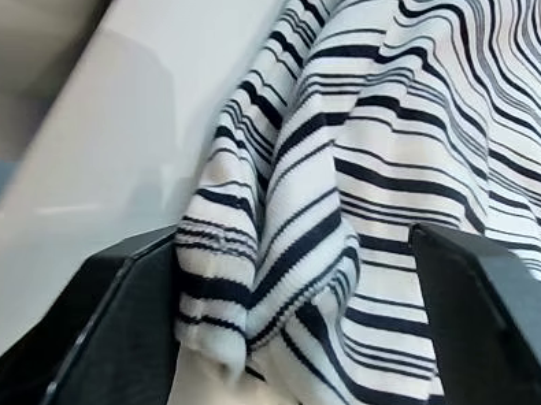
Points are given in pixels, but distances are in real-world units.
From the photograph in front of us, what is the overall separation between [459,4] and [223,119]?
9.4cm

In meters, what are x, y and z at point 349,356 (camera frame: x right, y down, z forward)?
(0.019, 0.038, 0.099)

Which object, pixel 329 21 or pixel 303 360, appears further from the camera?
pixel 329 21

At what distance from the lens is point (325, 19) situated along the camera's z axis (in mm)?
123

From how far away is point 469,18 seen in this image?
0.141m

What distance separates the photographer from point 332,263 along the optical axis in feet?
0.303

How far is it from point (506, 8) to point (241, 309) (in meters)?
0.156

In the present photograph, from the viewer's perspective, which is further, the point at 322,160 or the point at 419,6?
the point at 419,6

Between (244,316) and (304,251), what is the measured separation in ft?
0.062

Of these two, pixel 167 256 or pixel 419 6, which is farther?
pixel 419 6

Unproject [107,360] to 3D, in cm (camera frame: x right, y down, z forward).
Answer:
(-2.4, 2.4, 6.5)

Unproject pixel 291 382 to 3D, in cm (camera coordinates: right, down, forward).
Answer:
(0.5, 3.9, 8.9)

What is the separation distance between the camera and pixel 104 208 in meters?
0.094

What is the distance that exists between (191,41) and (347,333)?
8.5 centimetres

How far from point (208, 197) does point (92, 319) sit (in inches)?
1.38

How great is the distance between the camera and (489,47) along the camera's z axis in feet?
0.495

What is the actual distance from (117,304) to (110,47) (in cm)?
6.8

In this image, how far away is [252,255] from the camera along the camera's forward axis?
89 millimetres

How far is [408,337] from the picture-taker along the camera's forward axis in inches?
4.08

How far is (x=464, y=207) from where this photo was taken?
12.0cm

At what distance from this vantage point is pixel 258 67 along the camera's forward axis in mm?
114
